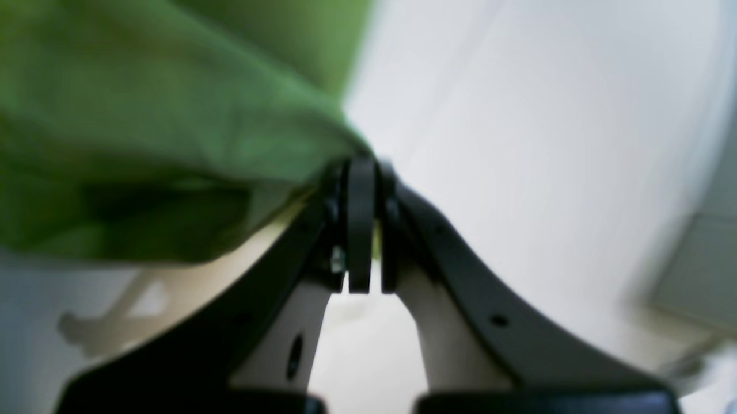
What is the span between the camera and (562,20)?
22.4 centimetres

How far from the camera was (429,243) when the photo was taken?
76 millimetres

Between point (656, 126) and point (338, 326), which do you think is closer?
point (338, 326)

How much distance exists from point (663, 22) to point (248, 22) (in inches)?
13.22

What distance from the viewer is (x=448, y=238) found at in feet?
0.258

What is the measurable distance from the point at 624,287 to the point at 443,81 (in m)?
0.285

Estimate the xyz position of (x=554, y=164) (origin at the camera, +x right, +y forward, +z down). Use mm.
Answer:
(148, 252, -34)

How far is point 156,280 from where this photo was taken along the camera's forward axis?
0.509ft

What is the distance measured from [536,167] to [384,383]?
0.197 meters

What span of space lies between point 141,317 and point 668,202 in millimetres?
454

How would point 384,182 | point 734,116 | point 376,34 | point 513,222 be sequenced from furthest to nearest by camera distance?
1. point 734,116
2. point 513,222
3. point 376,34
4. point 384,182

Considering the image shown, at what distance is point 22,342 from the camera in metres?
0.142

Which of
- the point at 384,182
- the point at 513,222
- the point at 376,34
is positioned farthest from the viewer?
the point at 513,222

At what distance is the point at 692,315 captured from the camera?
28.9 centimetres

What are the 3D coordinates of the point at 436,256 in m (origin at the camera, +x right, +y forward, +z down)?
(0.015, 0.072, 0.011)

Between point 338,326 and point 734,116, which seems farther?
point 734,116

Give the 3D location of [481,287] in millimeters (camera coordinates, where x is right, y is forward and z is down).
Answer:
(23, 64, 16)

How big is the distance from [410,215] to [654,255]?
372 millimetres

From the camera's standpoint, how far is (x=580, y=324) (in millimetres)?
293

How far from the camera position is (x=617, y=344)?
12.56 inches

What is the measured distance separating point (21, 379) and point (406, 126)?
0.236 m

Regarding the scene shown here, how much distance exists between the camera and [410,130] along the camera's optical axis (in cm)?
20.2

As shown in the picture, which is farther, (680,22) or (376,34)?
(680,22)
